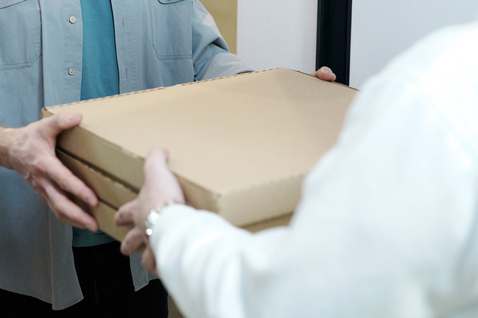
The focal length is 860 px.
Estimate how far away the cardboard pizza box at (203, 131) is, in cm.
107.5
